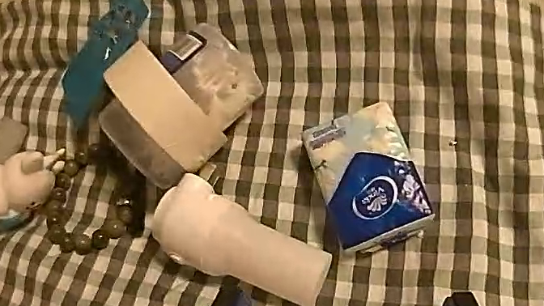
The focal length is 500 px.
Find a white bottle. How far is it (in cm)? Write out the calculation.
Location: (239, 248)
Edges: (159, 202), (317, 296)
Apparent size = sqrt((317 - 159)**2 + (296 - 202)**2) = 184 px
Real size ~ 9.8 cm
Depth = focal length * real size / apparent size = 500 * 9.8 / 184 = 26.6 cm
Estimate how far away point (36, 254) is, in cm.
26.8
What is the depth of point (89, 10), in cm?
31.4
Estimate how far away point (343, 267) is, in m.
0.269
